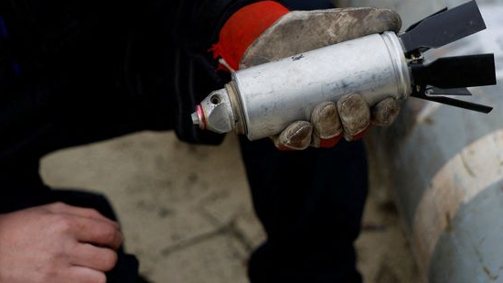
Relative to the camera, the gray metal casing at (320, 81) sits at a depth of 95 cm.
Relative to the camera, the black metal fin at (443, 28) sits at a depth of 98 cm.
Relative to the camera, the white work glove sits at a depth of 101 cm.
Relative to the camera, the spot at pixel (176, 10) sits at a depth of 117 cm.
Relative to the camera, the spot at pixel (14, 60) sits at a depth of 113 cm.
